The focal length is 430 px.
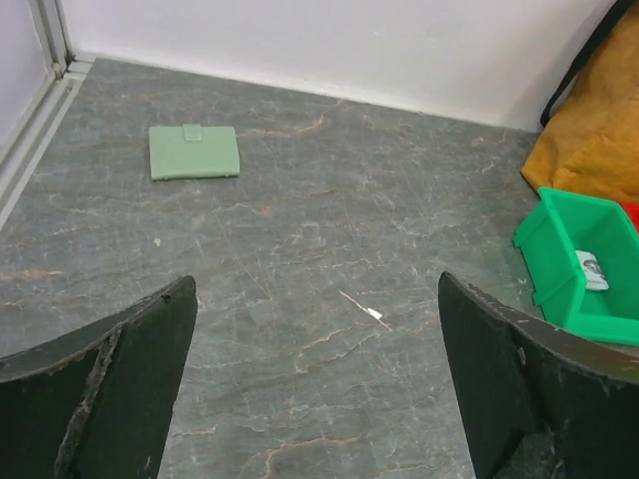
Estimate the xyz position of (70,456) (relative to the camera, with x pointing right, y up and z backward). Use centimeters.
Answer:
(-4.3, -3.8, -7.5)

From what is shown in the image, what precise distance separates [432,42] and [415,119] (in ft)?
0.396

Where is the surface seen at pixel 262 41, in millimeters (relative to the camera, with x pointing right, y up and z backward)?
(-88, 304, -655)

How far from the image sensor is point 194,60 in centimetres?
67.0

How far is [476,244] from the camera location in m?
0.563

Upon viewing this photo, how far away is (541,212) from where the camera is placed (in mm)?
534

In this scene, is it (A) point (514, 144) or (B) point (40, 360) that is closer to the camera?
(B) point (40, 360)

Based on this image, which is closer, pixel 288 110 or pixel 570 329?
pixel 570 329

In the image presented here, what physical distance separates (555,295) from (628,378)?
484 millimetres

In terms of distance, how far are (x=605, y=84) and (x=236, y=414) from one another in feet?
2.215

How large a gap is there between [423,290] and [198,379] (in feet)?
0.856

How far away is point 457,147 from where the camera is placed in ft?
2.270

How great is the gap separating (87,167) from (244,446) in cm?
35.9

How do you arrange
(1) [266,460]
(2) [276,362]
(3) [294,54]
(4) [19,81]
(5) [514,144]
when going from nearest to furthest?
(1) [266,460]
(2) [276,362]
(4) [19,81]
(3) [294,54]
(5) [514,144]

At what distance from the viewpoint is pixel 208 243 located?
47.2cm

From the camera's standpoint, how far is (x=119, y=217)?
0.467 metres

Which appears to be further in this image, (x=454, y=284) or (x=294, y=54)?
(x=294, y=54)

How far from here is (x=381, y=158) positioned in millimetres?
630

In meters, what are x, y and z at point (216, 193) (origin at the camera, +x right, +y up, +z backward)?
(-0.123, 0.055, -0.518)

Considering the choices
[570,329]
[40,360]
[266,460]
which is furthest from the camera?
[570,329]

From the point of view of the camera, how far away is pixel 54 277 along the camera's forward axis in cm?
41.0

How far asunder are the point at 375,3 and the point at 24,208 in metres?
0.529

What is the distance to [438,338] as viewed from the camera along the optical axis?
0.463 meters
